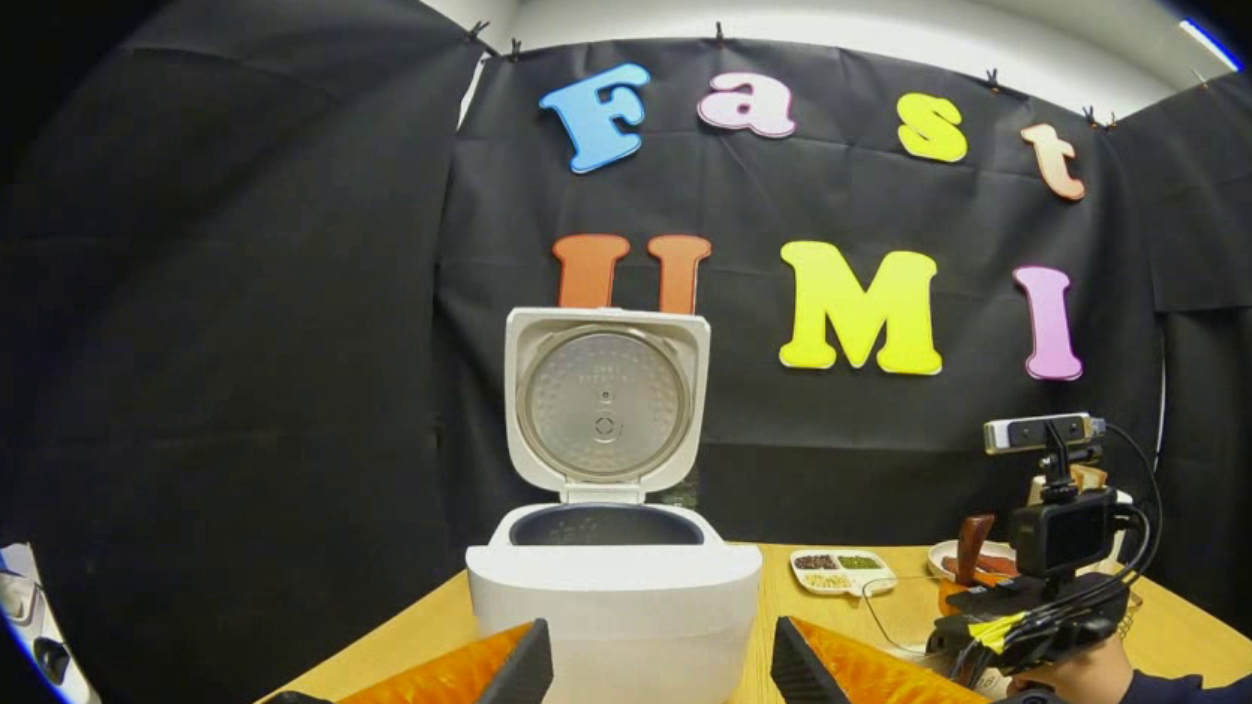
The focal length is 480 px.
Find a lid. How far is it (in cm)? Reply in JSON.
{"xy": [601, 361], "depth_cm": 51.1}
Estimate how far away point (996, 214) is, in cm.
80.1
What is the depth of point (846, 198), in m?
0.86
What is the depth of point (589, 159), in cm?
88.1
